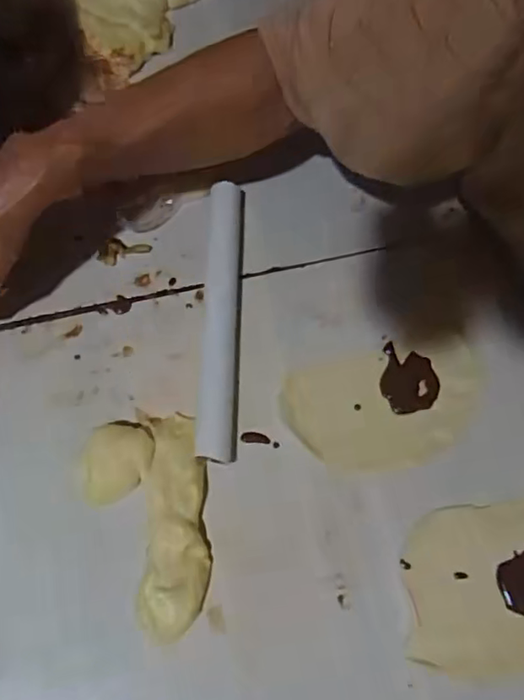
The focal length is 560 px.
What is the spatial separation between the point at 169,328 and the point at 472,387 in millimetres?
230

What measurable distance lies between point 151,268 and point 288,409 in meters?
0.157

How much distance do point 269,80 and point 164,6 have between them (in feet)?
0.964

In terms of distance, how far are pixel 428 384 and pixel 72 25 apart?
1.541 ft

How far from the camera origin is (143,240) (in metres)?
0.452

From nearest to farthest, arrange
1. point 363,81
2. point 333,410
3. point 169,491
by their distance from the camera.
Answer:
point 363,81
point 169,491
point 333,410

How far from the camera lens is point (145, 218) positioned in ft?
1.493

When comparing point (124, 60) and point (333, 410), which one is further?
point (124, 60)

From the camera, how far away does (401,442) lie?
1.337ft

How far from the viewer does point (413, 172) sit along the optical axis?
37.2 cm

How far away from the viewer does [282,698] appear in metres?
0.632

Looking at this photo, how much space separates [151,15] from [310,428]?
45.1 cm

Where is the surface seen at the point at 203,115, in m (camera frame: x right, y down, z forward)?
(-0.040, -0.158, 0.363)

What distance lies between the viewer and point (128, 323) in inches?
17.15

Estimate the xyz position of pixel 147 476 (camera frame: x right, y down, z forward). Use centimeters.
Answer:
(-7.8, 8.3, 37.2)

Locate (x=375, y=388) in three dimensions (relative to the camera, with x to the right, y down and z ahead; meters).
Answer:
(0.081, 0.026, 0.419)

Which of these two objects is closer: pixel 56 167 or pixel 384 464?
pixel 56 167

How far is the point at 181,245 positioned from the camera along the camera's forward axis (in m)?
0.450

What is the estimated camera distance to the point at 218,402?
0.409 meters

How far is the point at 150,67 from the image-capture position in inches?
21.24

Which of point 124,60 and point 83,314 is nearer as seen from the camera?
point 83,314

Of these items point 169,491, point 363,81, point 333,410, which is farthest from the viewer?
point 333,410

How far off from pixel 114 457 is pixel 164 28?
1.444ft
